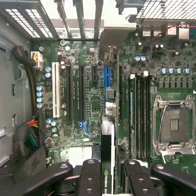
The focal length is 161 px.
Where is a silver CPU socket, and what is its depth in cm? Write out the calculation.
Location: (174, 126)
Endpoints: (174, 100), (176, 151)
Span in the image = √((176 − 174)² + (151 − 100)²) = 51 px
Real span ≈ 8.5 cm
Distance = focal length × real span / span in the image = 161 × 8.5 / 51 = 26.8 cm
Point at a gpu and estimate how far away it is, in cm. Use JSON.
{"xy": [106, 163], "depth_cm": 12.9}
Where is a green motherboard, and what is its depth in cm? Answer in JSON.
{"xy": [93, 106], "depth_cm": 26.6}
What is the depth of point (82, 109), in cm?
26.4
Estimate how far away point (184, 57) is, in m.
0.274
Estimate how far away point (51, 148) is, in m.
0.263
